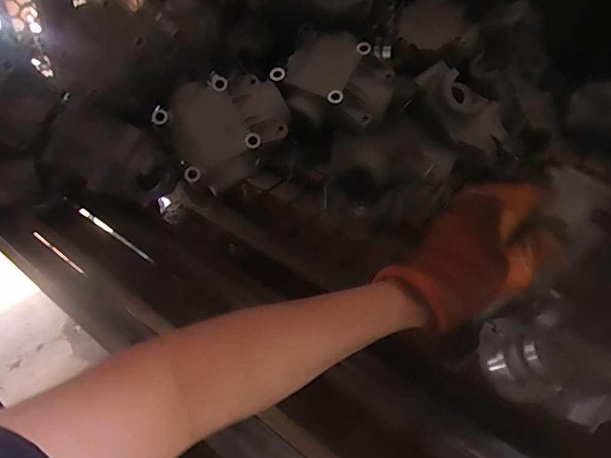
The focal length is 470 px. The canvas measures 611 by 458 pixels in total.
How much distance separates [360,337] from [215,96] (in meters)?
0.36

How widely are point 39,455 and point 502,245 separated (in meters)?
0.31

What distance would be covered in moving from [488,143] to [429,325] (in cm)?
34.0

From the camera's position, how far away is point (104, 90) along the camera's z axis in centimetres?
54.7

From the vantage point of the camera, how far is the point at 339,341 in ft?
1.10

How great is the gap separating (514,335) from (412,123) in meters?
0.31

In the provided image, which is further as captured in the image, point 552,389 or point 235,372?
point 552,389

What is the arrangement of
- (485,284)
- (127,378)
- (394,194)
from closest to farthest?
1. (127,378)
2. (485,284)
3. (394,194)

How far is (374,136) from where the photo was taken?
0.60 m

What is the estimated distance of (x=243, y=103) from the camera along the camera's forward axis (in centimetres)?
56.7

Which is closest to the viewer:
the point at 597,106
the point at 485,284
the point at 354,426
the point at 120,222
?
the point at 485,284

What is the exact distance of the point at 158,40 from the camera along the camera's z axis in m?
0.58

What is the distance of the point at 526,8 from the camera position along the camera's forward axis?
771 mm

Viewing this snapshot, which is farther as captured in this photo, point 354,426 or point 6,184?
point 6,184

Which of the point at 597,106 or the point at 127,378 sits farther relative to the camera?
the point at 597,106

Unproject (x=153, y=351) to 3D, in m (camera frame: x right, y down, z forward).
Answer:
(-0.097, 0.078, 0.298)

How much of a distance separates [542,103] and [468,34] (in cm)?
14.3

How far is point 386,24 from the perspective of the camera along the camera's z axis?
2.276 feet

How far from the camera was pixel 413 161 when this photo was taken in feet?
1.91

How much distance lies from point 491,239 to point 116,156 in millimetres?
393

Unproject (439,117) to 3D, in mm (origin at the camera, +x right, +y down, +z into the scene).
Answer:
(169, -140, 607)

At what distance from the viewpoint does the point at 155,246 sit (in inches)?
27.14

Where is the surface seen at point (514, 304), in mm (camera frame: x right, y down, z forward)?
(188, 68, 431)
